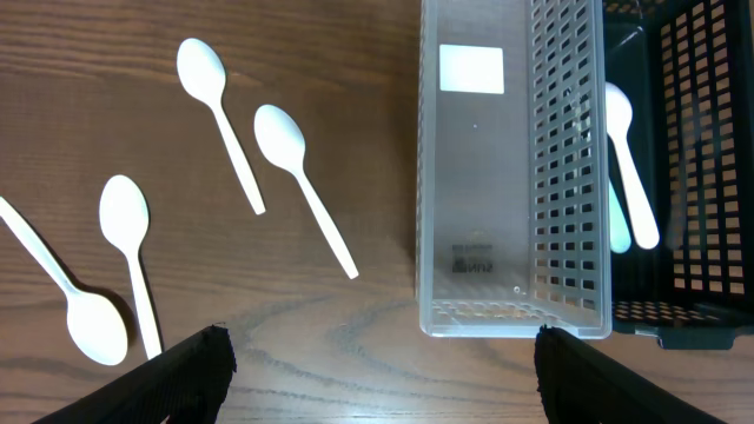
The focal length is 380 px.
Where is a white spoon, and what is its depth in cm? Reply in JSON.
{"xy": [280, 141], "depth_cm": 33.0}
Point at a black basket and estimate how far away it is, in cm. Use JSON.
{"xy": [676, 40], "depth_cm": 33.8}
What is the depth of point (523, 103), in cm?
35.6
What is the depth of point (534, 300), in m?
0.33
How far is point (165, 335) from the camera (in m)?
0.31
